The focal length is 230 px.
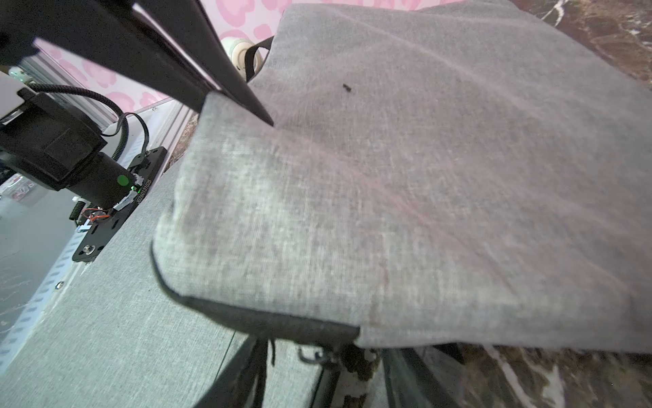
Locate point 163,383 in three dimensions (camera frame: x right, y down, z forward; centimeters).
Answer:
(-11.0, 11.4, 15.5)

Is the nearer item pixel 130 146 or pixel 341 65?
pixel 341 65

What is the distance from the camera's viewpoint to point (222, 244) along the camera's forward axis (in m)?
0.06

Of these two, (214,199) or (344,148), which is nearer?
(214,199)

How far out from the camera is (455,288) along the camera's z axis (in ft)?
0.21

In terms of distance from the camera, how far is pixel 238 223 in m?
0.06

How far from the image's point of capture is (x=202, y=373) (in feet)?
0.49

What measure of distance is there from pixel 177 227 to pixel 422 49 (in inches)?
8.22

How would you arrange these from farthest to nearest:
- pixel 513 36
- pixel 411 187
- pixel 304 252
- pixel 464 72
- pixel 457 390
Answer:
pixel 513 36 → pixel 464 72 → pixel 457 390 → pixel 411 187 → pixel 304 252

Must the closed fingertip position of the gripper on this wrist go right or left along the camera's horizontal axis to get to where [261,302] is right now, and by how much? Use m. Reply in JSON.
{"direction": "left", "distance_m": 0.017}

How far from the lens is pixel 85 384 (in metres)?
0.17

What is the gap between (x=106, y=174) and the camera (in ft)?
1.06

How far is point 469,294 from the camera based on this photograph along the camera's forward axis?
6.3 cm

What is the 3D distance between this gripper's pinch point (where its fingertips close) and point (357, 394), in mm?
86

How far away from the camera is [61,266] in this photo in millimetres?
317

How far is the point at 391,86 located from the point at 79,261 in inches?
16.95

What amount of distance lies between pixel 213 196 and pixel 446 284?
7.0cm

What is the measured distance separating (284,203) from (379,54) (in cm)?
16.6

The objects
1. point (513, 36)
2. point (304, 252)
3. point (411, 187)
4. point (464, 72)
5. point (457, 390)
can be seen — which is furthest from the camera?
point (513, 36)

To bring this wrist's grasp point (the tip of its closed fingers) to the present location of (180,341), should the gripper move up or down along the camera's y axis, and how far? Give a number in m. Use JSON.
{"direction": "down", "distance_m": 0.043}

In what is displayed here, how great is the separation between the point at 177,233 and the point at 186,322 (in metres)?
0.15

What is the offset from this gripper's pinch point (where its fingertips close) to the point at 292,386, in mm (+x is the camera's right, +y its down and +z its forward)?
(-19, 47, 37)

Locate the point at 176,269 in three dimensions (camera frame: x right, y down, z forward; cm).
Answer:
(-3.8, 1.5, 5.9)

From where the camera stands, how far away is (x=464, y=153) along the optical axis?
4.48 inches

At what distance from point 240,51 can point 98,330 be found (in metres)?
0.36

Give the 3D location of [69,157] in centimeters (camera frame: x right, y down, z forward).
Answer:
(-32.0, -5.5, 28.6)

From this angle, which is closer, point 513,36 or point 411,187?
point 411,187
